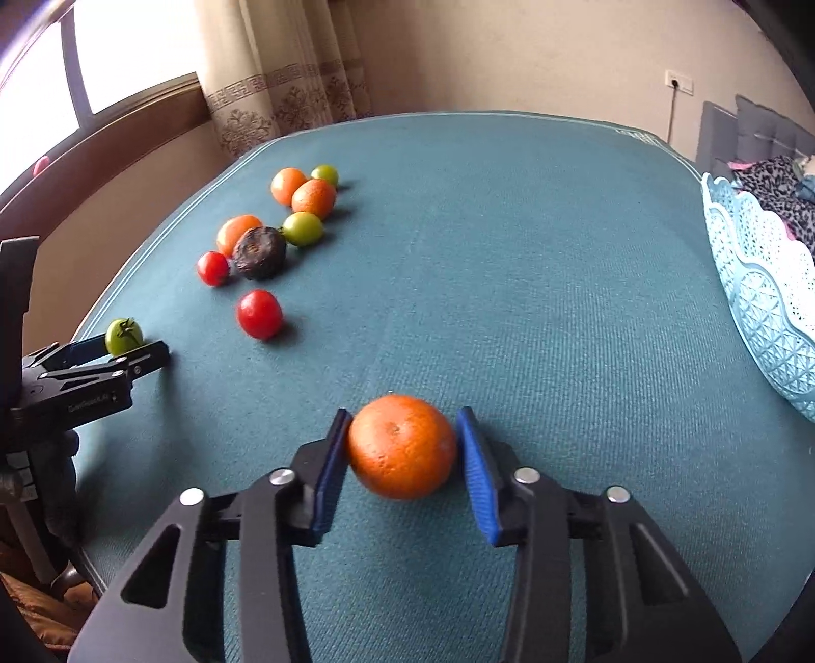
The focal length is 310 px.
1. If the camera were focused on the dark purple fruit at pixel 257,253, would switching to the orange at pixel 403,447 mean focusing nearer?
yes
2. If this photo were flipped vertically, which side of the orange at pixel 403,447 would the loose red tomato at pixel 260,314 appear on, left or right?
left
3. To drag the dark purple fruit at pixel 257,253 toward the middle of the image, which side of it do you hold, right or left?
right
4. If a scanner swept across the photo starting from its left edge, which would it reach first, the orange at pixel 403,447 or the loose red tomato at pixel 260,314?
the loose red tomato
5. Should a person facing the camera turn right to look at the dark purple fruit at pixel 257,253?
yes
